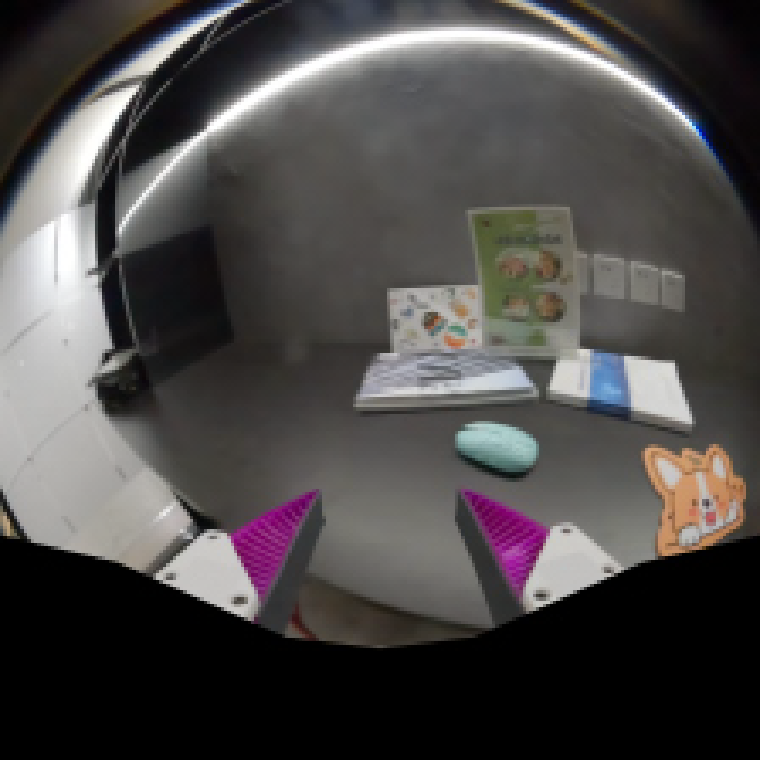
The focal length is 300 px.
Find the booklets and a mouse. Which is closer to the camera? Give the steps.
Booklets: pixel (466, 368), depth ≈ 56.1 cm
Mouse: pixel (500, 446), depth ≈ 31.7 cm
Comparison: 31.7 < 56.1
Closer: mouse
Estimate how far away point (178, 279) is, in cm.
77.6
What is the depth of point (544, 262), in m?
0.480
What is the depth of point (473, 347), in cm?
65.3
